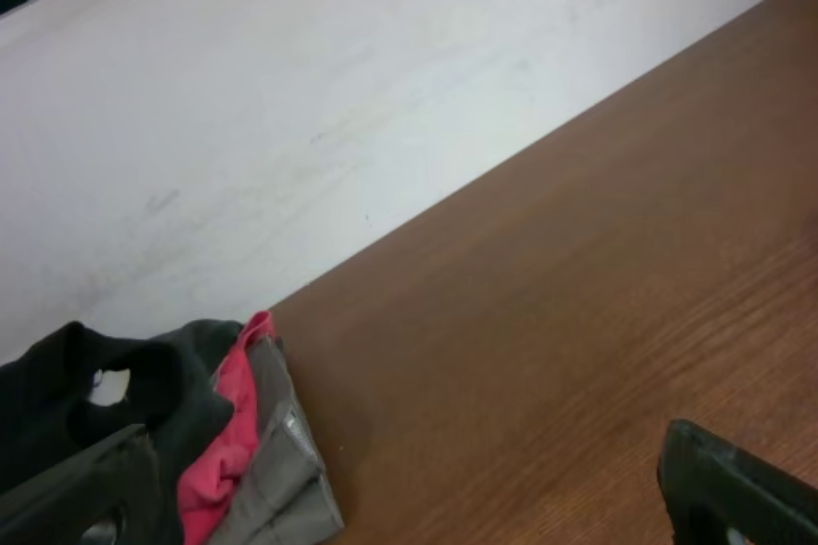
Distance from the fingertips to the black fabric near (x=16, y=419): 0.365 metres.
The side-to-side move that centers the gripper on the cloth near (x=208, y=486) is 0.120 metres to the left.
Seen from the hand camera, aiming at the cloth near (x=208, y=486) calls for a shift down.
